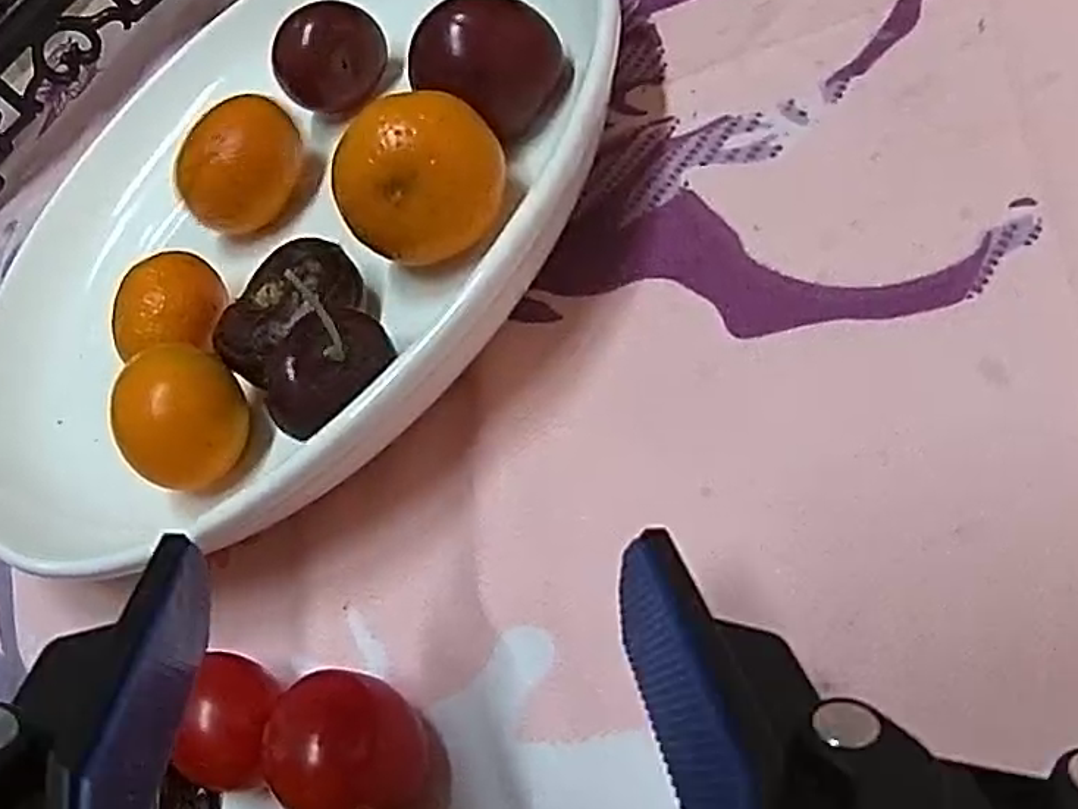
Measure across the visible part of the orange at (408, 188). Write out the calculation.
True size ≈ 3.8 cm
Edges: (360, 237), (479, 118)
Apparent size = √((479 - 360)² + (237 - 118)²) = 168 px
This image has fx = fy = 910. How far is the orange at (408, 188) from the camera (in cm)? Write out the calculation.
Distance from the camera = focal length × true size / apparent size = 910 × 3.8 / 168 = 20.6 cm
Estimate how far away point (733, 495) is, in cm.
15.4
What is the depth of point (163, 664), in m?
0.098
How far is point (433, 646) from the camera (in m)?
0.170
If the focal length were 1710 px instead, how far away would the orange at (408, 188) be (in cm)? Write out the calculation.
Distance from the camera = focal length × true size / apparent size = 1710 × 3.8 / 168 = 38.7 cm
